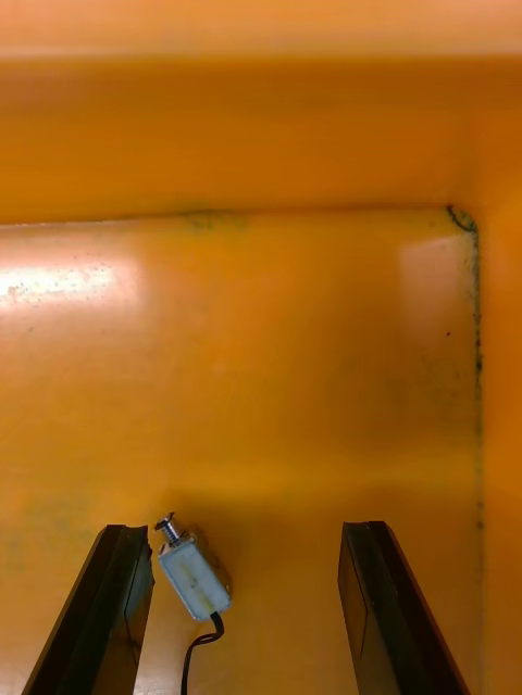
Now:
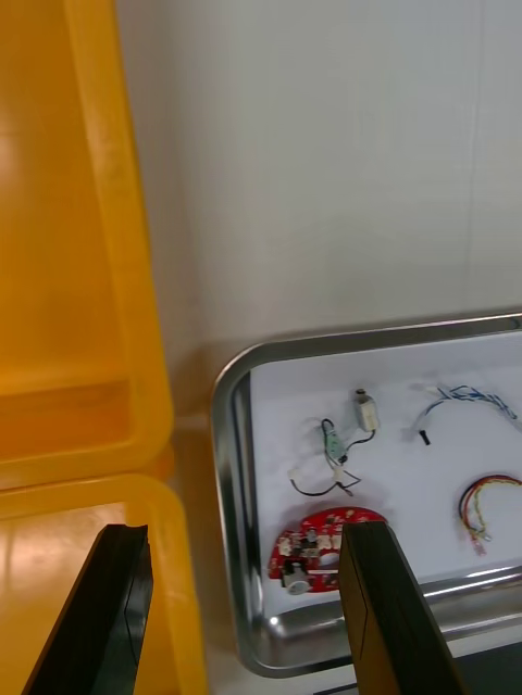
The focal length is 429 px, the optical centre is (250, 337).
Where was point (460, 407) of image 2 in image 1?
out of view
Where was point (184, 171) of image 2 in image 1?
out of view
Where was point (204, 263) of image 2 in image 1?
out of view
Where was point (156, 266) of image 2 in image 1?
out of view
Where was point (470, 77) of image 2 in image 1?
out of view
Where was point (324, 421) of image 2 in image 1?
out of view
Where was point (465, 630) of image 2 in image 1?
out of view
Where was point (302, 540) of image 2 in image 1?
out of view
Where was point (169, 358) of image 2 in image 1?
out of view
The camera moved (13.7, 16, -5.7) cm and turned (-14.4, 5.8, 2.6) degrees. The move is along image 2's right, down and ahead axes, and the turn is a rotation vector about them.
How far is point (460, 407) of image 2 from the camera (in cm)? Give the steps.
Same point in image 1: out of view, so can't triangulate
Depth by eye ≈ 29.7 cm
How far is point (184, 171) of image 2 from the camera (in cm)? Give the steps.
Same point in image 1: out of view, so can't triangulate
Depth by eye ≈ 22.6 cm
